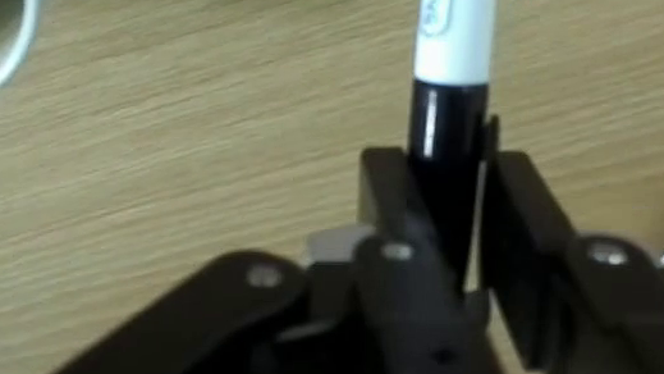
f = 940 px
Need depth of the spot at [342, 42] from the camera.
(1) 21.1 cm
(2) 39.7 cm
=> 2
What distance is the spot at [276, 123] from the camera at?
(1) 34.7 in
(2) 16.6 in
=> 2
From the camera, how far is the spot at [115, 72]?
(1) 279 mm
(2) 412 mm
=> 2
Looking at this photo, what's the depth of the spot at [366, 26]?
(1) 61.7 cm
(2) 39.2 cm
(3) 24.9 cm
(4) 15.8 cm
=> 2
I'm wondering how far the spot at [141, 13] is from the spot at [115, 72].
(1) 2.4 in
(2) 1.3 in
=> 2
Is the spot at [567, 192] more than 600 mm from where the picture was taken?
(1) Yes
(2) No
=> 2
